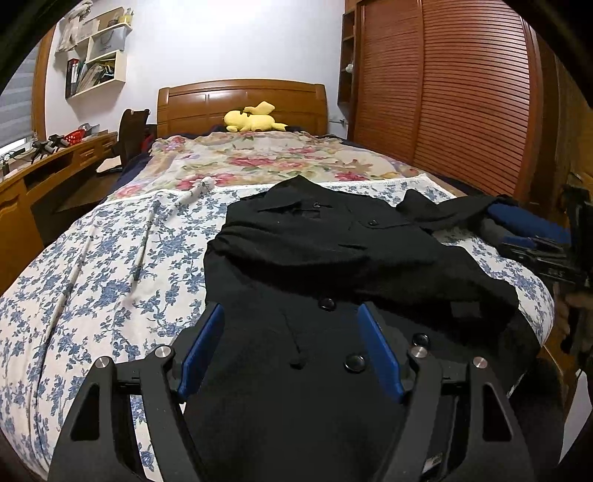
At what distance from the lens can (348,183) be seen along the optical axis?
2.283ft

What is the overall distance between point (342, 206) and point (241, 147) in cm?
97.9

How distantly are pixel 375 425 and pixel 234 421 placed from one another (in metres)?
0.115

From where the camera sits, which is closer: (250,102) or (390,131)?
(390,131)

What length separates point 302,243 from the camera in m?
0.360

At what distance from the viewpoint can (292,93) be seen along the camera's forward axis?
148.0 centimetres

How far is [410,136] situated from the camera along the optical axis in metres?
0.997

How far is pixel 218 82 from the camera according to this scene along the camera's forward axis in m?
1.309

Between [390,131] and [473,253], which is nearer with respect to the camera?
[473,253]

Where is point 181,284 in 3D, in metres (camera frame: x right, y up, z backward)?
(-0.150, -0.046, -0.287)

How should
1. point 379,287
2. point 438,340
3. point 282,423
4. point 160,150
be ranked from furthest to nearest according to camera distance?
point 160,150, point 379,287, point 438,340, point 282,423

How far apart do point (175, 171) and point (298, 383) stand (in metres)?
0.850

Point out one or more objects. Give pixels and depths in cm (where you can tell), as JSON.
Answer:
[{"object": "yellow plush toy", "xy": [254, 119], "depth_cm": 136.5}, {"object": "blue-flowered white sheet", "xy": [93, 267], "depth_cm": 29.7}, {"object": "wooden headboard", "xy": [241, 104], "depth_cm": 140.9}, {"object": "long black buttoned coat", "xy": [334, 260]}]

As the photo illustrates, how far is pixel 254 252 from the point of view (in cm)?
32.4

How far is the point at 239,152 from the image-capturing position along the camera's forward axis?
110.1 cm

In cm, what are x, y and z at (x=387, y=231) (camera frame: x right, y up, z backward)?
(19.0, 3.8, -42.4)

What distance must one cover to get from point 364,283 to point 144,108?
193.7cm

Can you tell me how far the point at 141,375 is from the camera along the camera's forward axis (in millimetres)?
58
